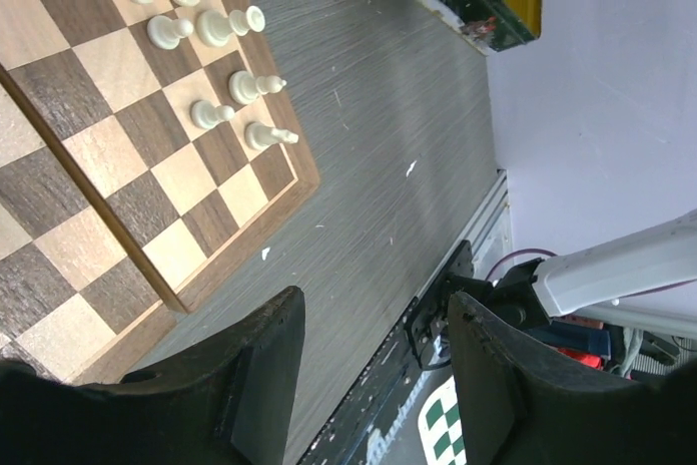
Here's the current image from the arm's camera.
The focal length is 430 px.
1. What's the horizontal offset of the wooden chessboard located at (191, 194) from the tool tip in this view?
A) 10.5cm right B) 10.5cm left
B
2. I need the approach-axis distance from the fingertips to the white pawn located at (167, 30).
A) 14.5cm B) 7.0cm C) 30.0cm D) 62.1cm
A
3. Is the white pawn located at (167, 30) on the left or right of the gripper as seen in the photo?
A) left B) right
A
4. How far must the fingertips go to be at the board located at (52, 283)?
A) 15.1cm B) 26.8cm
A
5. how far ahead of the gripper tips is the wooden chessboard located at (191, 194) along its axis
A) 24.3cm B) 15.2cm C) 38.8cm D) 9.5cm
D
